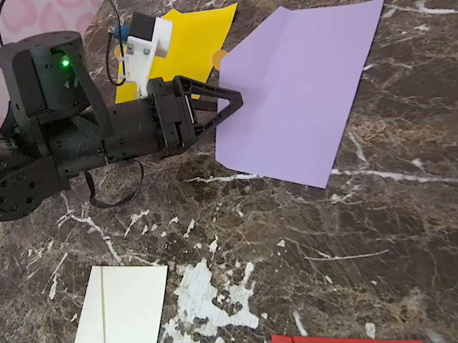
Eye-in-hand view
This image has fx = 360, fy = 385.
The lilac envelope — how wide is it in reality in cm? Number only. 15.2
Estimate how far from the lens the lilac envelope is. I need it in cm. Number only. 42.6
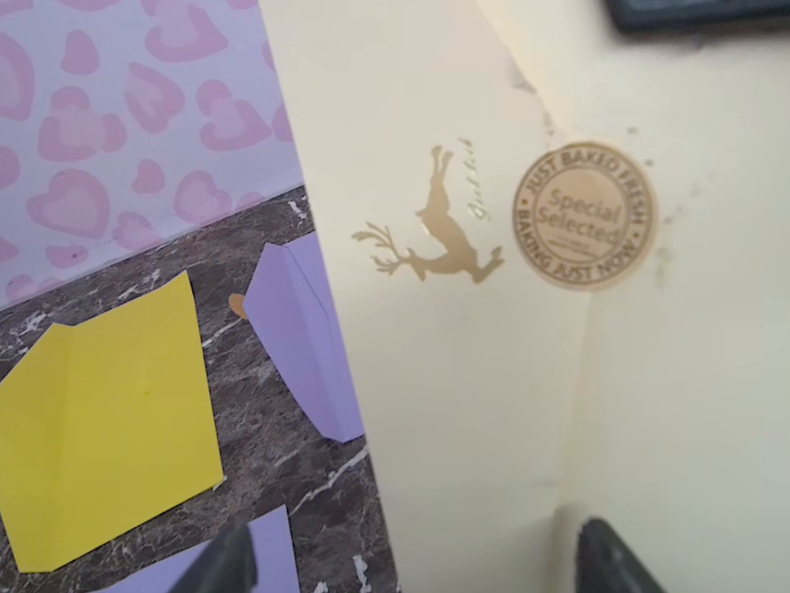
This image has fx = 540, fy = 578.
The gold seal @ (586, 215) — how wide is it in reality in cm? Number only. 2.4
Estimate how far from the lens the lilac envelope @ (291, 309) is. I need it in cm. Number only. 44.4
